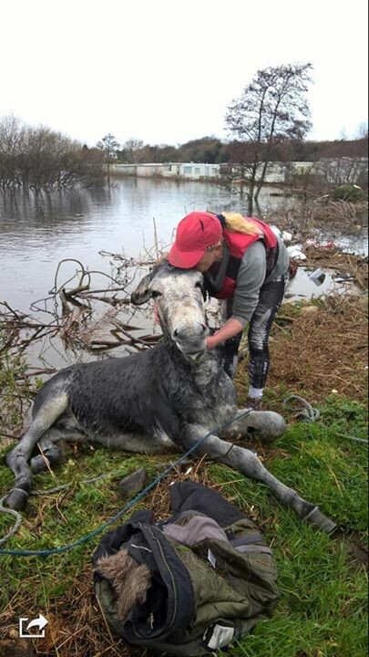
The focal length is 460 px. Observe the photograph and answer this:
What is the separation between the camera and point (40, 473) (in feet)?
13.6

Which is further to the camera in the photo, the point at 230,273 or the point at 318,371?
the point at 318,371

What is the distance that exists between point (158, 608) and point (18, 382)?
4.59m

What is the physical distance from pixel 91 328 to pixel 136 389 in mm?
3791

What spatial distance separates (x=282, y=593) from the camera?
250 cm

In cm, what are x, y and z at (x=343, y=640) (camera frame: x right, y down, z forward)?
(72, 140, 205)

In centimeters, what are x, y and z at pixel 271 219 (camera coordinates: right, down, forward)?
(248, -309, 1297)

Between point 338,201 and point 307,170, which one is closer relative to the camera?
point 338,201

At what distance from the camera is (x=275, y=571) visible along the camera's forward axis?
2.55 metres

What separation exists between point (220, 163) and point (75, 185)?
3.62 metres

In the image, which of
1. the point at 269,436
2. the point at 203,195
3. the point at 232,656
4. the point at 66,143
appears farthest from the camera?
the point at 203,195

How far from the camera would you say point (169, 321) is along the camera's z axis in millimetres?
3350

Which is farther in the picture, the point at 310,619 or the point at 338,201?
the point at 338,201

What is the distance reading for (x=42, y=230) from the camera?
5.71 m

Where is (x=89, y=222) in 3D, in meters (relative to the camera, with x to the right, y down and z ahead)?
(-1.37, -1.54, 6.61)

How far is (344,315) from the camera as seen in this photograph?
2.93 meters

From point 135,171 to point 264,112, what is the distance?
7.31ft

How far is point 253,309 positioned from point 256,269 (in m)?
0.33

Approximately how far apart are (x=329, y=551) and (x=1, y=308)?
5.36 m

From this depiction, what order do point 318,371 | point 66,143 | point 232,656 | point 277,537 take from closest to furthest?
point 232,656 → point 277,537 → point 318,371 → point 66,143

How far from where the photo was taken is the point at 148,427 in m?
4.07

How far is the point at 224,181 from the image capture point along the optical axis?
28.9 ft

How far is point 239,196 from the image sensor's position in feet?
32.6
